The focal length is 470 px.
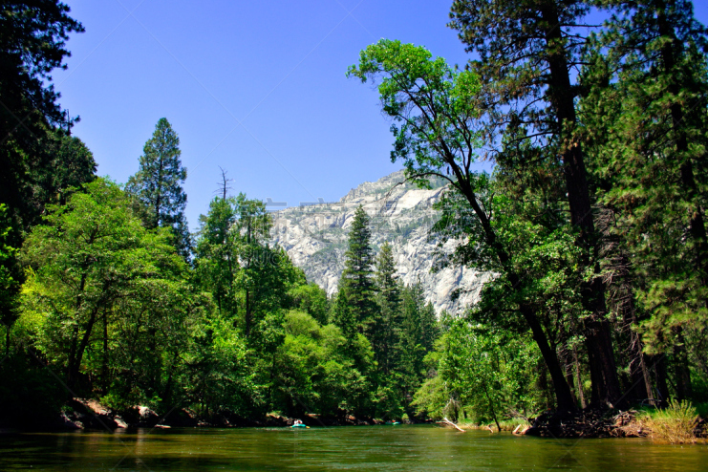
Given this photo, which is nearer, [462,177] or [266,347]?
[462,177]

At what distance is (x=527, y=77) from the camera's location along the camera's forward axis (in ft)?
42.9

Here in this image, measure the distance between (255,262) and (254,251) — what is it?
776 millimetres

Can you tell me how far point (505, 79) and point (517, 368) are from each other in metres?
11.7

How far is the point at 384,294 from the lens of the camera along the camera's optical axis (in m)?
58.3

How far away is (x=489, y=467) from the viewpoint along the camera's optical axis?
6081 mm

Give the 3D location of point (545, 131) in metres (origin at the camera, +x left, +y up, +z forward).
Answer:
(-5.60, 3.07, 13.76)

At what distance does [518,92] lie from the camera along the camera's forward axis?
13.4 metres

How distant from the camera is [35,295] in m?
19.0

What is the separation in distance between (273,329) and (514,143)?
21721 millimetres

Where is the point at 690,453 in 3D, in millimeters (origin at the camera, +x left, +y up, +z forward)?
(-5162, -3337, 7236)

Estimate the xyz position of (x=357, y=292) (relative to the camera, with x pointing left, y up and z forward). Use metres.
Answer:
(-0.41, -6.16, 50.83)

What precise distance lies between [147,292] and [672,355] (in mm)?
20059

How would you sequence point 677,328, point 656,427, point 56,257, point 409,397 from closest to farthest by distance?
point 656,427
point 677,328
point 56,257
point 409,397

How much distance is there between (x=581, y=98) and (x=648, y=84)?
162 cm

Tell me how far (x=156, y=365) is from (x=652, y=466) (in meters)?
20.2

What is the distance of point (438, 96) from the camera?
549 inches

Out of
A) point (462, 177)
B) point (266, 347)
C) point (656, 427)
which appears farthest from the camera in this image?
point (266, 347)

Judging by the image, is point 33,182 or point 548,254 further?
point 33,182

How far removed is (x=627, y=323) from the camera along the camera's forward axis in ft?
54.9

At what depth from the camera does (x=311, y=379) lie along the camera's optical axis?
37.4m

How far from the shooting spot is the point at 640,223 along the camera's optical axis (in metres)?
12.2
